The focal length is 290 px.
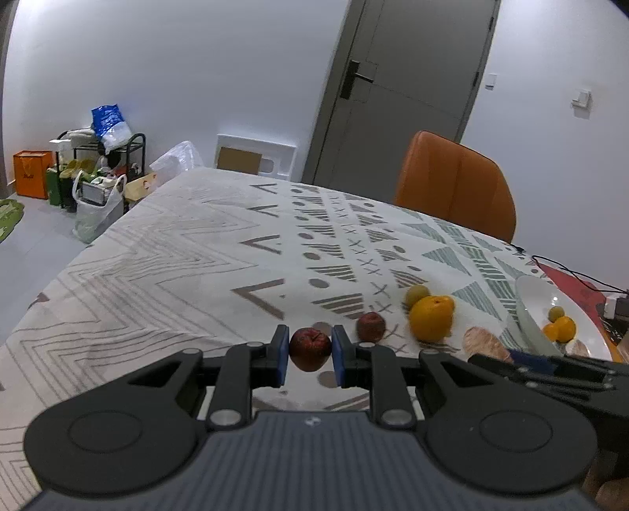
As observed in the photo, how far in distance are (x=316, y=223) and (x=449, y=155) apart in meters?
0.60

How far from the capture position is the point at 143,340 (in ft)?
0.56

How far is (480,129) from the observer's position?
54.55 inches

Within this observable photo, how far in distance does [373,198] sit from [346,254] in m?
1.54

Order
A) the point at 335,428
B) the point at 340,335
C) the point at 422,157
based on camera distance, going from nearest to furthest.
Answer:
the point at 335,428, the point at 340,335, the point at 422,157

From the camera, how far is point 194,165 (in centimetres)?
143.5

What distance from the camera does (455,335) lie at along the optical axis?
0.26 metres

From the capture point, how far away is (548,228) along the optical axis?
0.90 meters

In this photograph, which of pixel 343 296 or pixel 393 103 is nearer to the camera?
pixel 343 296

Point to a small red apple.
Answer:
(310, 348)

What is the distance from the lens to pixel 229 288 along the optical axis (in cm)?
23.3

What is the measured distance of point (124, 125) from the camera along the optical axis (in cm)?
134.6

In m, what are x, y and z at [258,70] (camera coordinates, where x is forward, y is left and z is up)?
(1.342, 0.293, 1.054)

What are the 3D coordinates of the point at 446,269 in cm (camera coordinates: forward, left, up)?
(36.2, -17.9, -1.0)

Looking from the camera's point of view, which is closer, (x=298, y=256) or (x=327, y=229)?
(x=298, y=256)

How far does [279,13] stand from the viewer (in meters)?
1.15

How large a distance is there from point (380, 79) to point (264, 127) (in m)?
0.72

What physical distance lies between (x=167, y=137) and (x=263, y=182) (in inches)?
56.60
